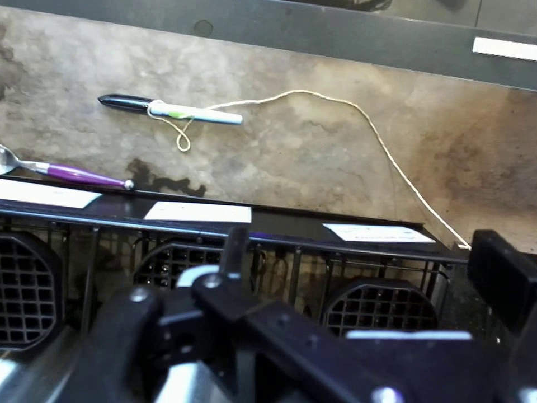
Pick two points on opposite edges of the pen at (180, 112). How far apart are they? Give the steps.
Real span ≈ 13.5 cm
Endpoints: (99, 98), (241, 123)
Span in pixels = sqrt((241 - 99)^2 + (123 - 98)^2) = 144 px
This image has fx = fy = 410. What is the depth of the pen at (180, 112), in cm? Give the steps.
Distance = focal length * real span / span in pixels = 410 * 13.5 / 144 = 38.4 cm
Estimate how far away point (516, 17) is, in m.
0.409
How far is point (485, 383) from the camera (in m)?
0.076
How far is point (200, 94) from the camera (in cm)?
40.3
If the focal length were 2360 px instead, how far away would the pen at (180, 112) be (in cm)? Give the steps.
Distance = focal length * real span / span in pixels = 2360 * 13.5 / 144 = 221.2 cm
